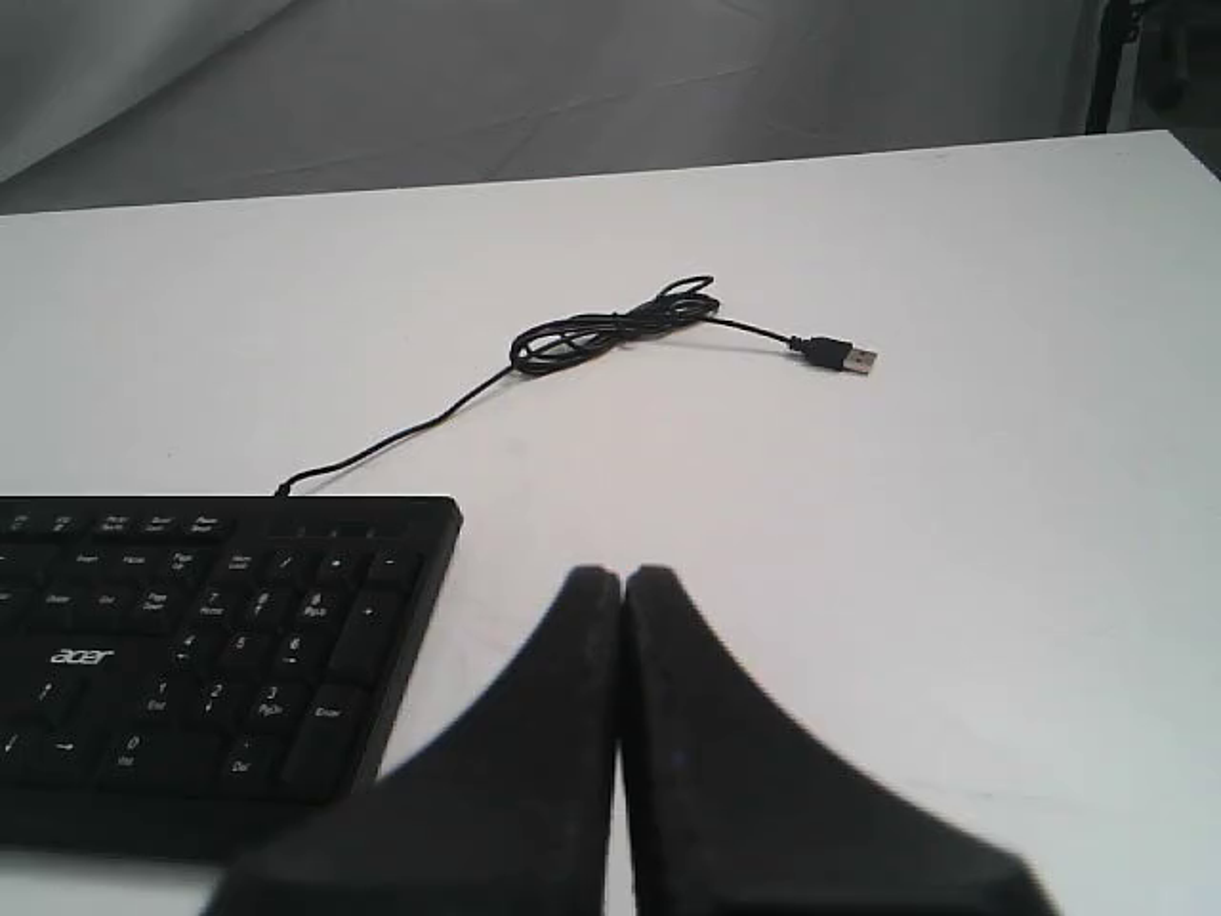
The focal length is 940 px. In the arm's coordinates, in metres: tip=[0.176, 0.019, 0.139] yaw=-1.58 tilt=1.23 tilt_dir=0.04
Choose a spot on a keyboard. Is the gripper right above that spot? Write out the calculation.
Keyboard: at (212, 632)
Spot straight below the gripper: below the picture
Error right in the picture ≈ -0.153 m
Error up in the picture ≈ 0.131 m
Picture right, in the arm's axes = (cos(yaw), sin(yaw)) = (cos(-1.58), sin(-1.58)) = (-0.009, -1.000)
Picture up, in the arm's axes = (-sin(yaw), cos(yaw)) = (1.000, -0.009)
Move = error right * picture right + error up * picture up = -0.153 * (-0.009, -1.000) + 0.131 * (1.000, -0.009) = (0.132, 0.152) m
Target = tip + move = (0.176, 0.019) + (0.132, 0.152) = (0.308, 0.171) m
Length of the move = sqrt(0.132^2 + 0.152^2) = 0.201 m
Lined up (within 0.02 m)? 0.201 >= 0.02, so no
